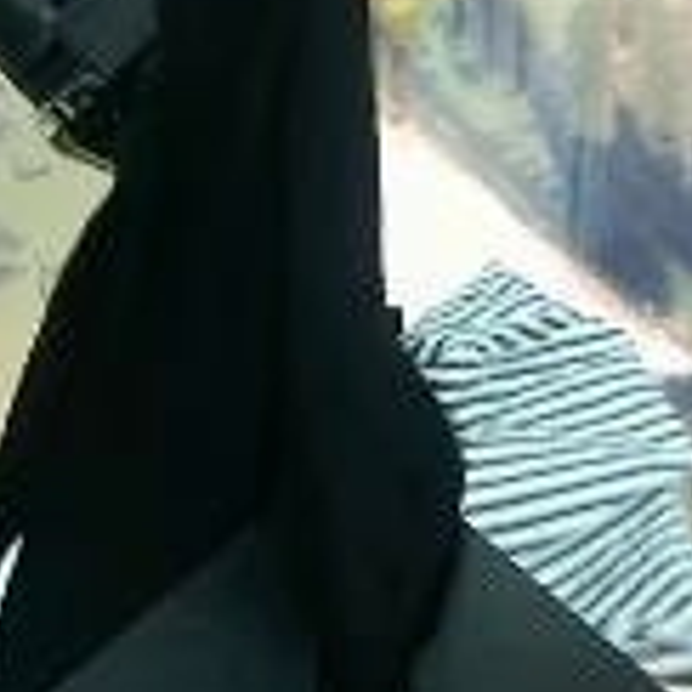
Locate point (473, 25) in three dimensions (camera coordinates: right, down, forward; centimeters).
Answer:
(8.4, -21.2, 85.6)

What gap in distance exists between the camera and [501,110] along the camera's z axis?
80.1 centimetres

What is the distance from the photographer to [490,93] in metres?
0.81

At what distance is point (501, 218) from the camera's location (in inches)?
28.95

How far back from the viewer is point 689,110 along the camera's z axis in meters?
0.79

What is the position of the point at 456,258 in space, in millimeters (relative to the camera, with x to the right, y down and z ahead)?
(61, -49, 717)

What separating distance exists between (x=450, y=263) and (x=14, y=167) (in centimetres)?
26.0

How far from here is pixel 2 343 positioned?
66.8 centimetres

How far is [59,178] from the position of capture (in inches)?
29.47

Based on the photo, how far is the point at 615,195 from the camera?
751 millimetres

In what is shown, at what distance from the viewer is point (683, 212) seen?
0.74 metres

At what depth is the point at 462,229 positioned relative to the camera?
728mm

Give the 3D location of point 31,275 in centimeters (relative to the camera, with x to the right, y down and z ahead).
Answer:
(-16.9, -3.8, 69.8)
